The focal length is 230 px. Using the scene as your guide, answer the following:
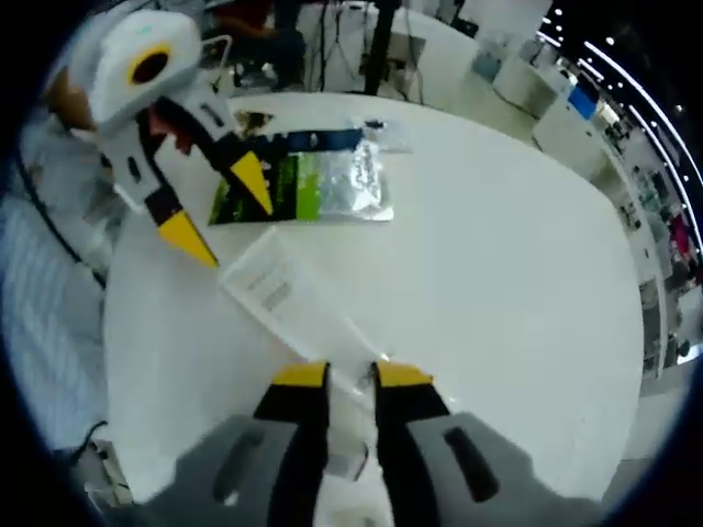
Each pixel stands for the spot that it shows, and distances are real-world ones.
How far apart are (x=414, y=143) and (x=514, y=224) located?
0.496 ft

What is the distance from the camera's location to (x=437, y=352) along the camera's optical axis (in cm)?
15.8

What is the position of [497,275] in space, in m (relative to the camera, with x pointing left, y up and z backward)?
(-0.138, -0.013, -0.188)

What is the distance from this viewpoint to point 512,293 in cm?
18.4

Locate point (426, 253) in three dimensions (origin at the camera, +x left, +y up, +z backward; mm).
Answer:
(-62, 7, -187)

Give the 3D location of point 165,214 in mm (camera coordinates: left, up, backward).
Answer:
(121, 30, -110)

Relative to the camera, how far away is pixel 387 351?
15.5cm

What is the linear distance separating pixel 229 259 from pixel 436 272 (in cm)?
16.9

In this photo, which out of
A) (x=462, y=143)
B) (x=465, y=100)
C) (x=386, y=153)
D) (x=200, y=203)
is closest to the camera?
(x=200, y=203)

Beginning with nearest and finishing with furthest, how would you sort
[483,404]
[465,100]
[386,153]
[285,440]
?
[285,440] → [483,404] → [386,153] → [465,100]

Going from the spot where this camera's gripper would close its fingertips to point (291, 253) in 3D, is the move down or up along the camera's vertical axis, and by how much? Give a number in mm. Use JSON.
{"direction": "up", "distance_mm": 62}

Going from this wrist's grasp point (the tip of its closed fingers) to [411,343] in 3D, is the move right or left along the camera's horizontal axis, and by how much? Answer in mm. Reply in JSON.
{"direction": "right", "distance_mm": 32}

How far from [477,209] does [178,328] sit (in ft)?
0.989

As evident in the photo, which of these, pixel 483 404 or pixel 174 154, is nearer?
pixel 483 404

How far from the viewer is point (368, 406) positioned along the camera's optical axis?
5.45 inches

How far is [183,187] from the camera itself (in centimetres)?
18.4

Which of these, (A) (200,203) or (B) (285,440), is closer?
(B) (285,440)

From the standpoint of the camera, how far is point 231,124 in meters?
0.128

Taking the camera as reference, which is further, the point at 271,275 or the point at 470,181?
the point at 470,181

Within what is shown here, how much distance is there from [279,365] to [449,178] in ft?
0.789

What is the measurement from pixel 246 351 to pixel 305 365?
0.066 meters

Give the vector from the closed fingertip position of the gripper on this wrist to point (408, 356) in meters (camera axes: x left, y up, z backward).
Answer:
(-0.030, -0.014, -0.028)

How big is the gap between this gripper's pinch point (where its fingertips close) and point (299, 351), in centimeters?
5.3

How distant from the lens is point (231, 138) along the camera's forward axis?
131 millimetres

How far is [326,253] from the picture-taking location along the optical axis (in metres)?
0.176

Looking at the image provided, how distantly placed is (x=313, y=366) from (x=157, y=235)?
0.195 metres

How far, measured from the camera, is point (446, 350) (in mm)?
159
